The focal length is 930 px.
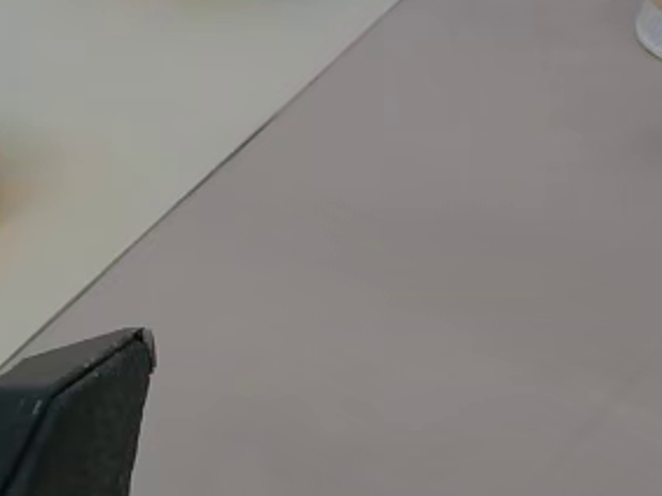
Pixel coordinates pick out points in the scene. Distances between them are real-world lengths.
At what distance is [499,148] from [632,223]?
6.7 centimetres

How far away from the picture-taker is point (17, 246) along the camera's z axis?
0.362 metres

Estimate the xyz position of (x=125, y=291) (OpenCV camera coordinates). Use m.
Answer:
(-0.074, 0.016, 0.338)

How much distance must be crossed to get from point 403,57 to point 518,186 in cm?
11.0

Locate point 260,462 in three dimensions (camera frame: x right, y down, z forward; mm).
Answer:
(-21, 64, 276)

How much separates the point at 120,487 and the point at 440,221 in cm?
26.7

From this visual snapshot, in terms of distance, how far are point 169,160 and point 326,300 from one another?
11.1 cm

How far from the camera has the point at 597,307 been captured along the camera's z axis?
12.17 inches

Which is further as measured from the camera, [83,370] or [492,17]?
[492,17]

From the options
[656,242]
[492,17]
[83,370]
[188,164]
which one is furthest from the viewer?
[492,17]

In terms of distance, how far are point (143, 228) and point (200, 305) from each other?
0.169ft

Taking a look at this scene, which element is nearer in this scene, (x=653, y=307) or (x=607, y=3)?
(x=653, y=307)

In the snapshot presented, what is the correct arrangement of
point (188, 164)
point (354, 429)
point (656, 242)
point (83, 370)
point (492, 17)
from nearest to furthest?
point (83, 370)
point (354, 429)
point (656, 242)
point (188, 164)
point (492, 17)

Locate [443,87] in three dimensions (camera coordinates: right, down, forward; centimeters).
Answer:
(5.1, -7.2, 41.6)

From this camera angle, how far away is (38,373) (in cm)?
8.4

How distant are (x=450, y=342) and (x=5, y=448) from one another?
0.791 ft

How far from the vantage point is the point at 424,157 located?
1.242 ft

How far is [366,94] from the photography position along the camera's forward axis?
0.418 meters

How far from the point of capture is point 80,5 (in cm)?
50.7

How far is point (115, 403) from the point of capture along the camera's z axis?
0.294 feet

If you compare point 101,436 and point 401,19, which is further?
point 401,19

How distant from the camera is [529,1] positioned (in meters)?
0.470

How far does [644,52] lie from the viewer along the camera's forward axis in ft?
1.394
